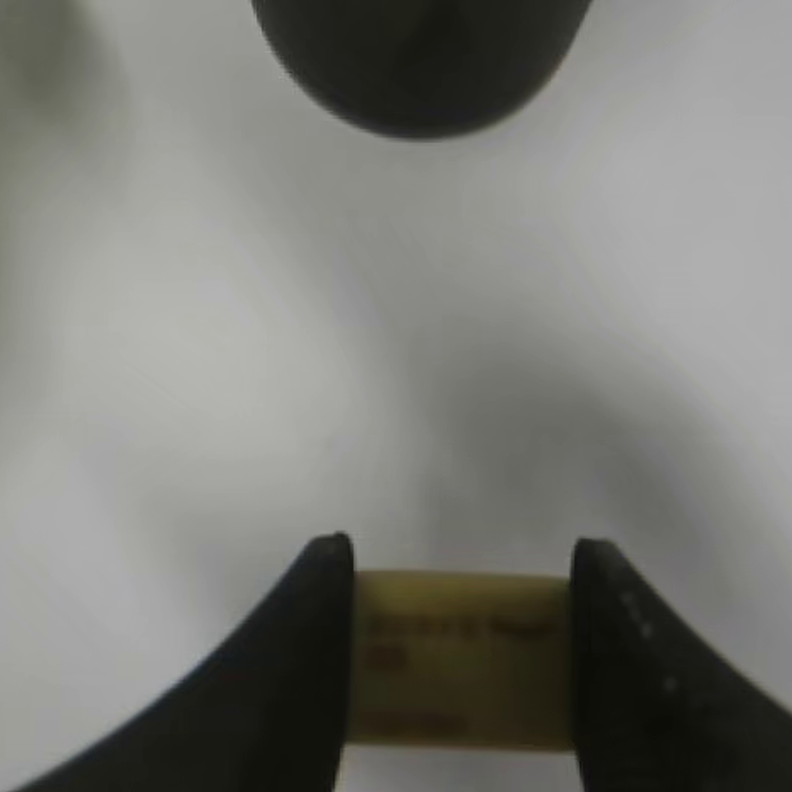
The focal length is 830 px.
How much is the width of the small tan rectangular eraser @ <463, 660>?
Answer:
About 1.1 inches.
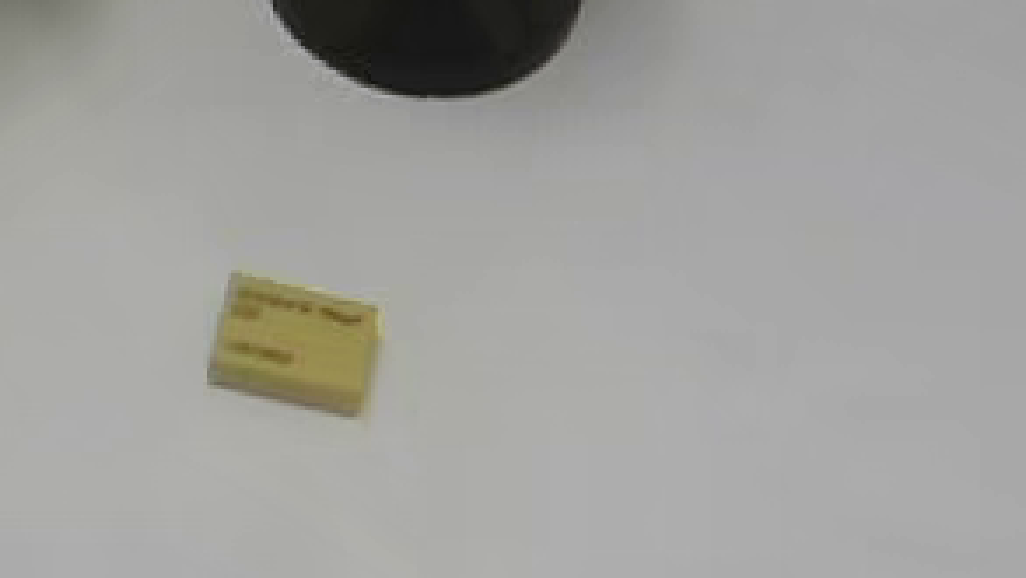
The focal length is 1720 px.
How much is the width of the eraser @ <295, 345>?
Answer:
About 1.3 inches.
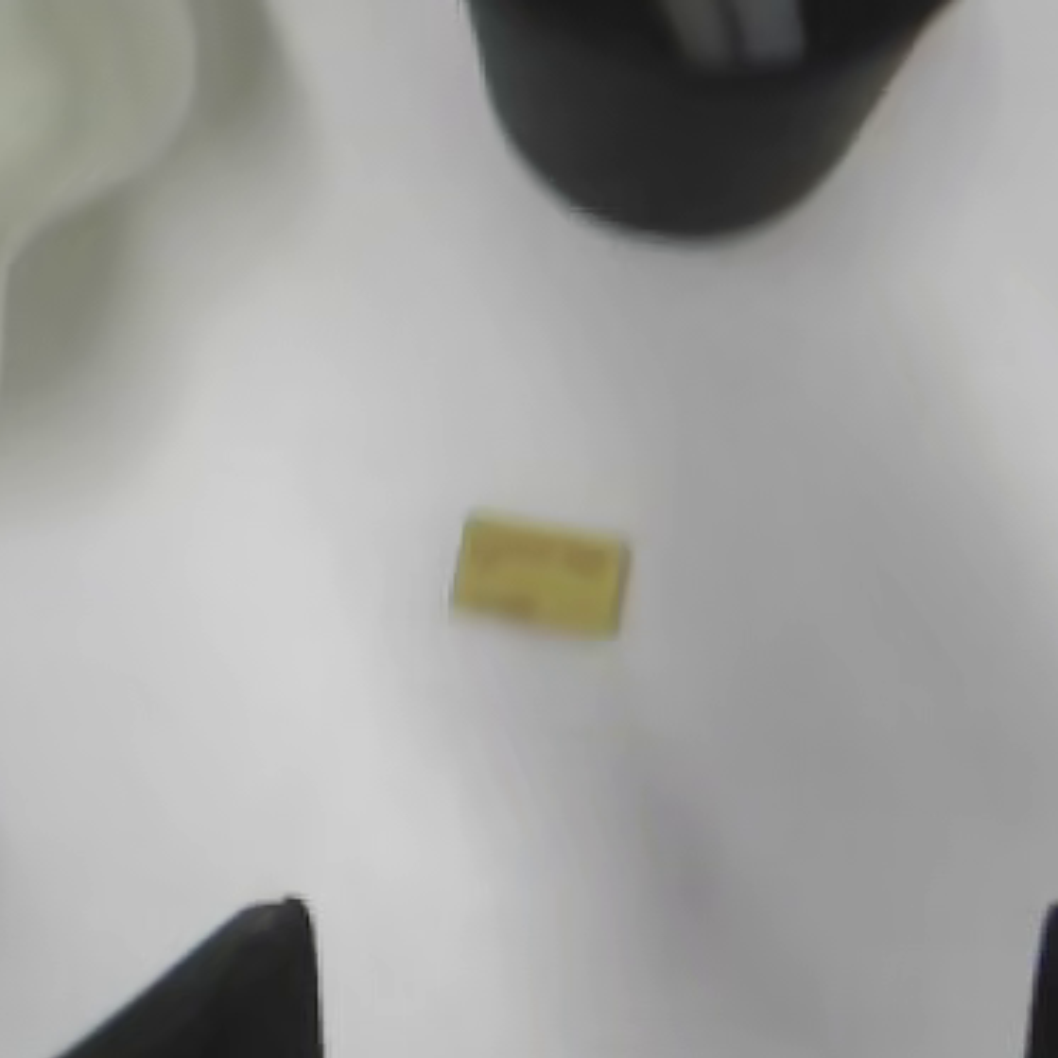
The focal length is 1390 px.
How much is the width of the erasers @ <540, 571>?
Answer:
About 0.8 inches.
